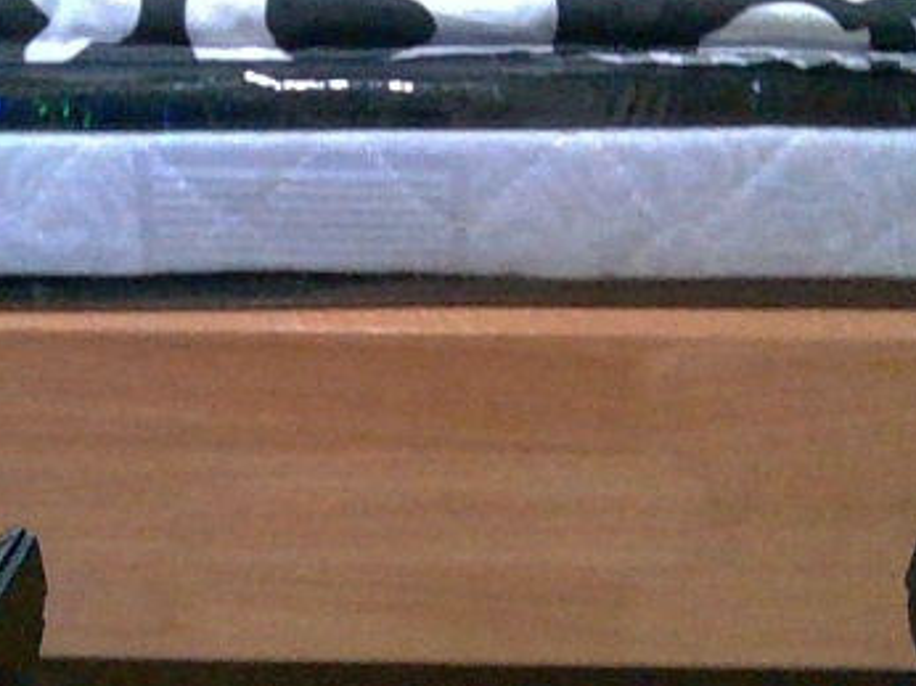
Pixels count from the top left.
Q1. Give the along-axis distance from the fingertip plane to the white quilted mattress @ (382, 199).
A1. 10 inches forward.

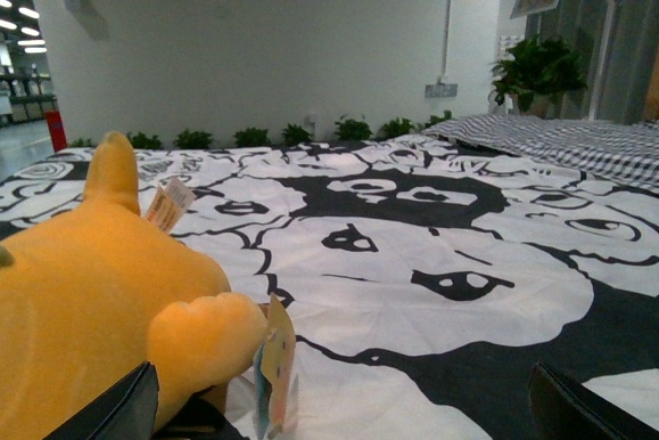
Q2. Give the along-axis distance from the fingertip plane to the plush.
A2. 2 inches forward.

